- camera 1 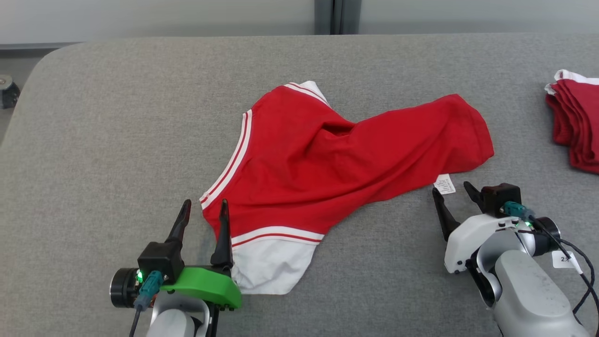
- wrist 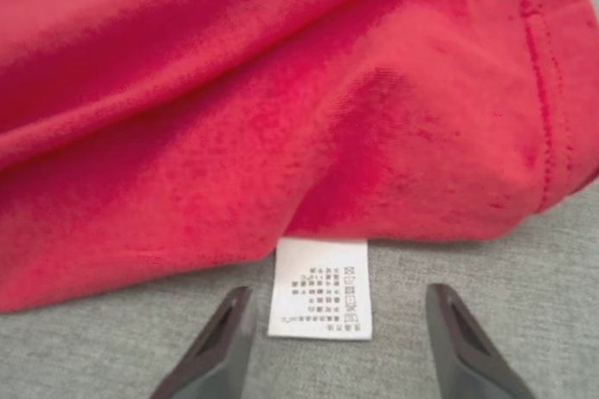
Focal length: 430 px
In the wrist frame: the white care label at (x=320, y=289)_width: 0.026 m
